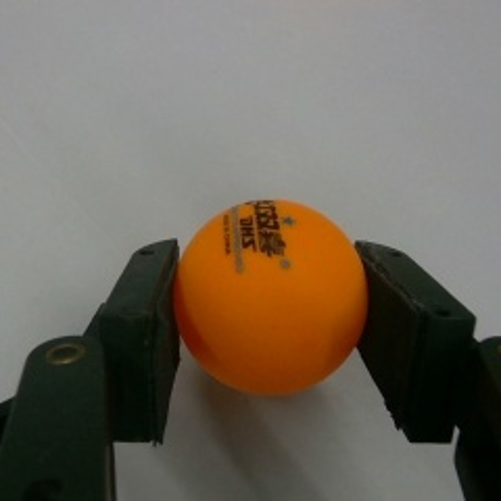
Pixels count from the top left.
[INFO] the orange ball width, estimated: 1.2 inches
